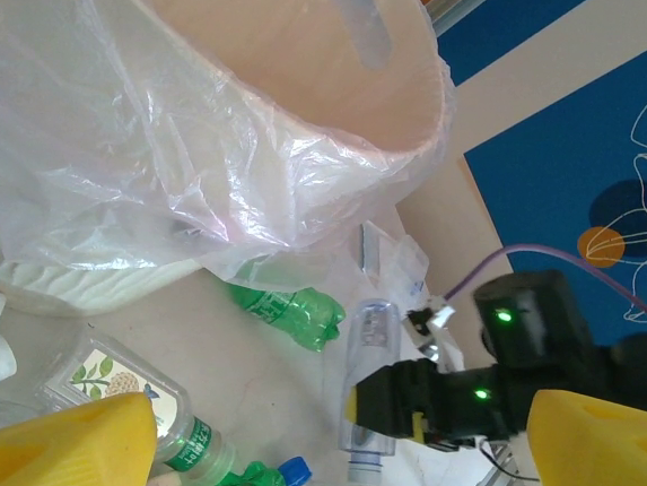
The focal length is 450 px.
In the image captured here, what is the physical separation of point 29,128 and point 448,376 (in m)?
0.352

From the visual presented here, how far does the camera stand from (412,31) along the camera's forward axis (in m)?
0.295

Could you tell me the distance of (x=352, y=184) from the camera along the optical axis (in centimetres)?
18.5

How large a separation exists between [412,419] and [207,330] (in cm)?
20.9

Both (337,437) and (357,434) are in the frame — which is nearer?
(357,434)

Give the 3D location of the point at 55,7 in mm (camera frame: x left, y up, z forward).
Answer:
(70, 61, 117)

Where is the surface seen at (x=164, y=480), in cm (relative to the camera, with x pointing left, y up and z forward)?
(11.8, -17.6, 32.6)

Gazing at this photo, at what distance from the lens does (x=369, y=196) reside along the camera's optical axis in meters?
0.213

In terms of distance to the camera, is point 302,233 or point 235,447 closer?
point 302,233

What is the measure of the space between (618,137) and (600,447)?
2.268ft

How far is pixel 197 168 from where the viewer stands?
15.4 cm

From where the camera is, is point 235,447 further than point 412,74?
Yes

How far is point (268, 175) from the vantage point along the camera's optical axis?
0.161 metres

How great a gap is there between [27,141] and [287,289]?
156mm

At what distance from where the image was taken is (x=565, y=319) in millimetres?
313

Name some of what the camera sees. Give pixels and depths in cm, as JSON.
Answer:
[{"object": "flower-printed label", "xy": [97, 376], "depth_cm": 29.3}]

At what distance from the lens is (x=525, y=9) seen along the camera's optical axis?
2.245ft

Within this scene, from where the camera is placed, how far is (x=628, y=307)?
622 mm
